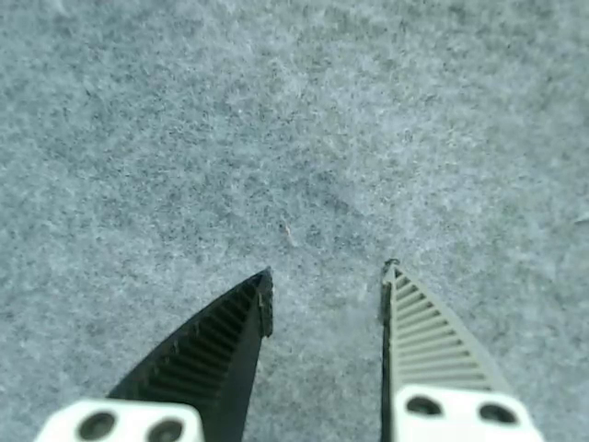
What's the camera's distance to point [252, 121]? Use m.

The depth is 0.134 metres.

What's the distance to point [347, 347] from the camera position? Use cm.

It's about 14.1 centimetres away.

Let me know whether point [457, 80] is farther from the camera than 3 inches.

Yes

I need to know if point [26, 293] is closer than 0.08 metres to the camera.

No

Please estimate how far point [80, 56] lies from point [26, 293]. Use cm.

roughly 8.4 centimetres

